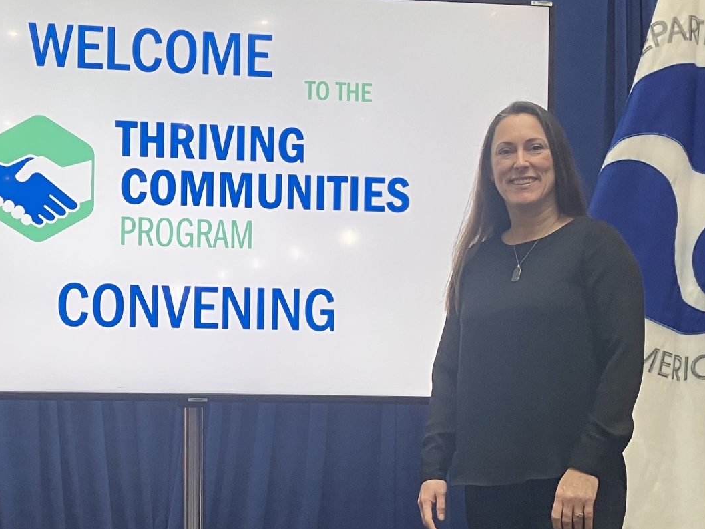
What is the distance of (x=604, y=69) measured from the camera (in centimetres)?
366

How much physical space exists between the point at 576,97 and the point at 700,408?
3.46 feet

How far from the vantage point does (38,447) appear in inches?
129

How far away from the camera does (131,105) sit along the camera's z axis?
108 inches

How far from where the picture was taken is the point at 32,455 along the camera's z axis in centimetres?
328

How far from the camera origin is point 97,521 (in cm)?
332

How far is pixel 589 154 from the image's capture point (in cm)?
364

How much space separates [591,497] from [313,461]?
1.32m

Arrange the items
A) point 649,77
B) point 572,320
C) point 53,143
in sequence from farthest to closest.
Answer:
point 649,77
point 53,143
point 572,320

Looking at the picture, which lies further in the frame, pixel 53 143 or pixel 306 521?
pixel 306 521

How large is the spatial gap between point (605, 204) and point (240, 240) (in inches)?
38.4

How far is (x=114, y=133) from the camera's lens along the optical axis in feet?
8.98

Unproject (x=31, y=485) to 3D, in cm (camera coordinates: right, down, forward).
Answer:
(-90, 62, 328)

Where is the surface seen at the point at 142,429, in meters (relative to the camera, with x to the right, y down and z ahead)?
(-0.60, 0.47, 3.37)

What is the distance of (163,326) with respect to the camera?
2.72 meters

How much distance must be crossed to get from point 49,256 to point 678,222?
158 cm

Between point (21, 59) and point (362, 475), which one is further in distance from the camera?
point (362, 475)

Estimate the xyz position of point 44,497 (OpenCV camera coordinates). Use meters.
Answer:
(-0.87, 0.66, 3.29)

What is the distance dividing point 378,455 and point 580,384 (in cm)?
125

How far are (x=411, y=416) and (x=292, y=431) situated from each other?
0.35 metres

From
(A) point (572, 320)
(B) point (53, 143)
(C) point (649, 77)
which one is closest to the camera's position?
(A) point (572, 320)

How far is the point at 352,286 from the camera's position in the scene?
283 cm
